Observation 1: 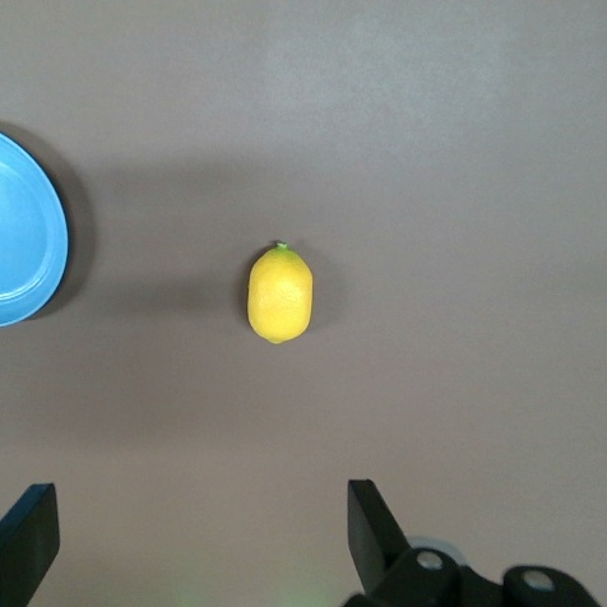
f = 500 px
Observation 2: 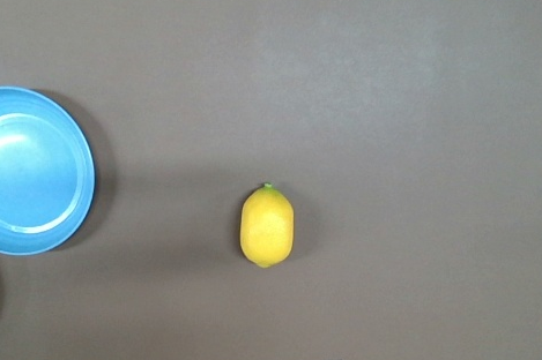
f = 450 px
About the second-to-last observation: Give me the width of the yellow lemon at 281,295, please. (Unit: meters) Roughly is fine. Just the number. 0.06
